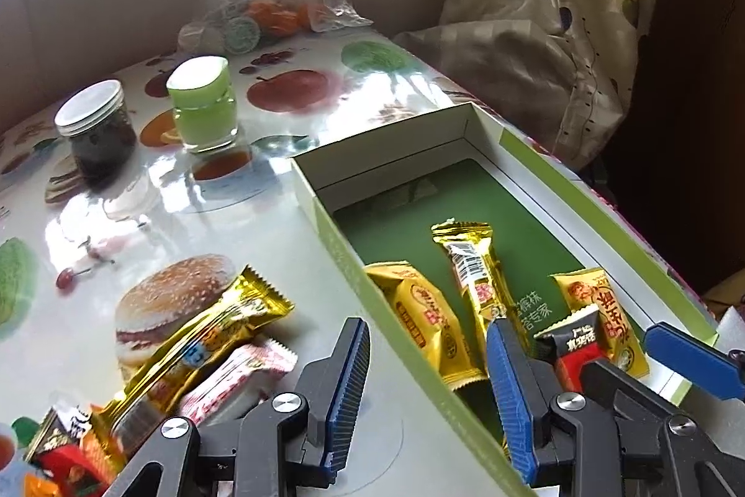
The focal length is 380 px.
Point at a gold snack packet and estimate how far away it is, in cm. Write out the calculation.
Location: (415, 299)
Endpoints: (409, 334), (449, 306)
Apparent size = √((449 − 409)² + (334 − 306)²) = 49 px
Actual size ≈ 2.4 cm
Distance from the camera = focal length × actual size / apparent size = 380 × 2.4 / 49 = 18.6 cm
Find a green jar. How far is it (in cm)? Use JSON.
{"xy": [204, 105], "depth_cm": 24.0}
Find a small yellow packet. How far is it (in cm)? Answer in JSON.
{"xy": [466, 243], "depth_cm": 21.5}
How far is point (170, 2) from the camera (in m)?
0.37
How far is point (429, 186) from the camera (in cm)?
26.4
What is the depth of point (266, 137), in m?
0.29
